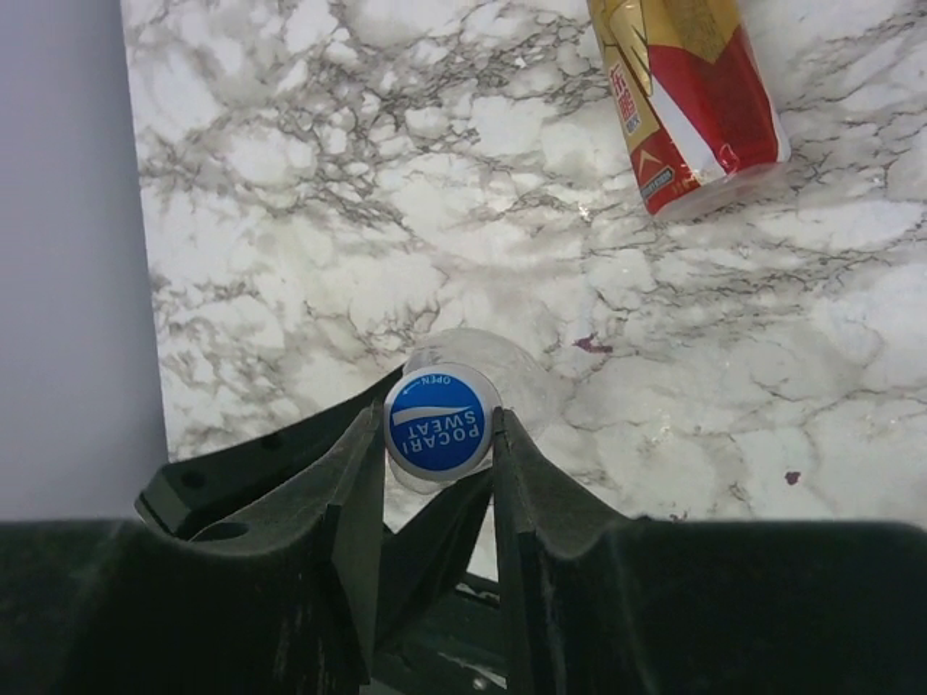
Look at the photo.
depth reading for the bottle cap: 6 inches
